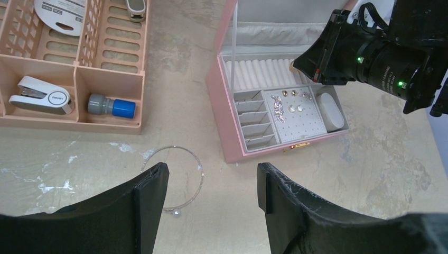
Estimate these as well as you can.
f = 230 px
<question>In the camera image, the box lid is present on which side of the stapler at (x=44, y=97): left or right?</question>
<answer>right</answer>
<question>Scanning the photo from the right edge inward, does the stapler show up earlier than the box lid?</question>
<answer>no</answer>
